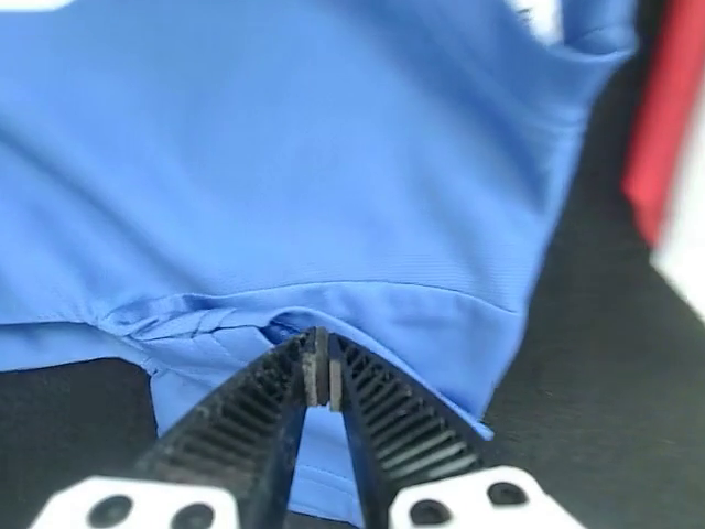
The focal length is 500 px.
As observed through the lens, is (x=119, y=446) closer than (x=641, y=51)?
No

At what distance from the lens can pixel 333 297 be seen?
0.16 metres

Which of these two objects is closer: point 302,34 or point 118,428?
point 302,34

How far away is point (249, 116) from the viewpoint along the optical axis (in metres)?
0.15

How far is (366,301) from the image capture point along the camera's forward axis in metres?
0.16

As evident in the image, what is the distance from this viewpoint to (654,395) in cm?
19.0

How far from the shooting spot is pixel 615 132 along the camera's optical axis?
16.7cm

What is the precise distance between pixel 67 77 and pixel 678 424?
24.7 centimetres

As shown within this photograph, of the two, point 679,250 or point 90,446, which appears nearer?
point 679,250

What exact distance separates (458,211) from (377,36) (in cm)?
5.8

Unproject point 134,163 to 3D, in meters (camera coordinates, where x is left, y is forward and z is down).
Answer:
(0.067, 0.159, -0.030)

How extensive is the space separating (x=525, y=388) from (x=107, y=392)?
158mm

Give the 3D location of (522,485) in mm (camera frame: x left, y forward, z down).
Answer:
(-27, 79, 36)

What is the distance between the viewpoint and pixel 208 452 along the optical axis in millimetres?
87

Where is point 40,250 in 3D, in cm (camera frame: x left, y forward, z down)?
(10.1, 16.5, -0.2)

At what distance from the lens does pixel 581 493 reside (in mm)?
200

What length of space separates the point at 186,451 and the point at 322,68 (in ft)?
0.37

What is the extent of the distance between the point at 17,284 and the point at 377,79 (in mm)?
135

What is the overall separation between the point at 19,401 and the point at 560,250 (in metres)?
0.21

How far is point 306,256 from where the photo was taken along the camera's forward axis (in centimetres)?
16.1

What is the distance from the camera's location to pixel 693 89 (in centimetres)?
14.3
